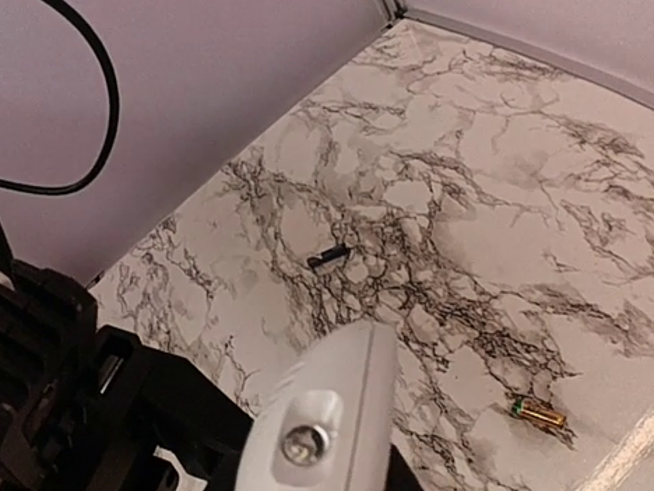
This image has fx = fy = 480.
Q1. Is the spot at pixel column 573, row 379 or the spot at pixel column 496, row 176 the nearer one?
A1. The spot at pixel column 573, row 379

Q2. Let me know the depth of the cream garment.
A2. No cream garment in view

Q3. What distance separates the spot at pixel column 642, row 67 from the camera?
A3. 43.5 centimeters

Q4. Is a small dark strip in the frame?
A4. Yep

